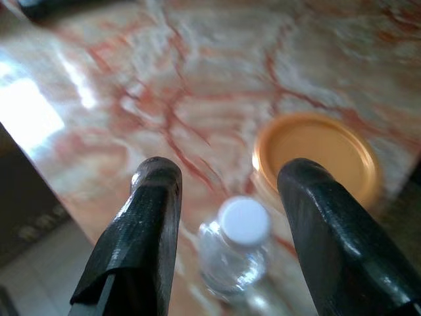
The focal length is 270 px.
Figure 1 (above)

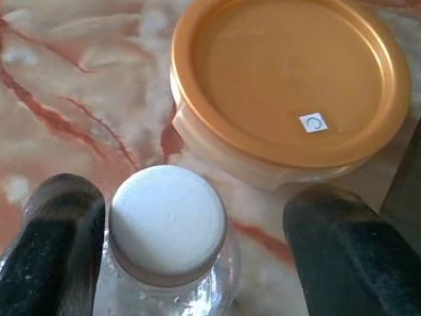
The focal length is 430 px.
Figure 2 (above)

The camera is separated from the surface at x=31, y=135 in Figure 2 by 9.8 inches.
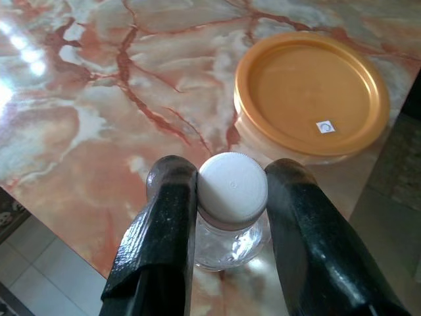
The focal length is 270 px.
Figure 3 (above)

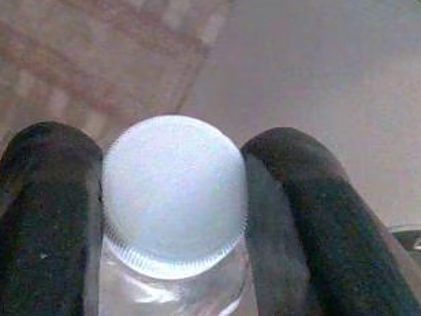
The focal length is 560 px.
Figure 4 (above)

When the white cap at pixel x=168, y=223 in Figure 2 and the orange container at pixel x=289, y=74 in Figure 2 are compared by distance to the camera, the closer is the white cap.
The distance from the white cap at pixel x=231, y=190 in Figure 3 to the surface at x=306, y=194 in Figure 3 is 1.2 inches.
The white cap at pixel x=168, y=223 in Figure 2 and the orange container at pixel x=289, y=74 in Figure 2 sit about 6.3 inches from each other.
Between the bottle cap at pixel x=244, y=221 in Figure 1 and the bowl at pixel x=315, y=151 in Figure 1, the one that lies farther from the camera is the bowl.
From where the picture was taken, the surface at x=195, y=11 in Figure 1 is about 21.4 inches away.
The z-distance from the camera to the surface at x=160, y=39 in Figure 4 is 26.3 inches.
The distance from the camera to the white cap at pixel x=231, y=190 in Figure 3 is 3.7 inches.
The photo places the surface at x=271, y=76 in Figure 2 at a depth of 9.2 inches.
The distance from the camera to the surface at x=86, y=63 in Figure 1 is 16.8 inches.
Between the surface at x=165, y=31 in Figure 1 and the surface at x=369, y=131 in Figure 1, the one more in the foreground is the surface at x=369, y=131 in Figure 1.
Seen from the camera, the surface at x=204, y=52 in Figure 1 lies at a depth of 17.9 inches.
